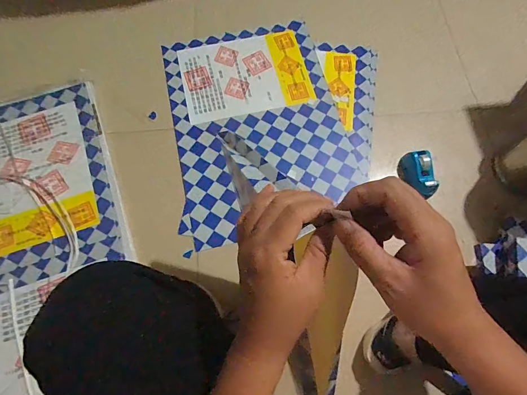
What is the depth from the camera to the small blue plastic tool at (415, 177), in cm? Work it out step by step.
Opposite edges: (412, 151), (426, 199)
Actual size parallel to the image plane ≈ 12.3 cm
Apparent size = sqrt((426 - 412)^2 + (199 - 151)^2) = 50 px
Focal length ≈ 330 px
Depth = focal length * actual size / apparent size = 330 * 12.3 / 50 = 81.2 cm
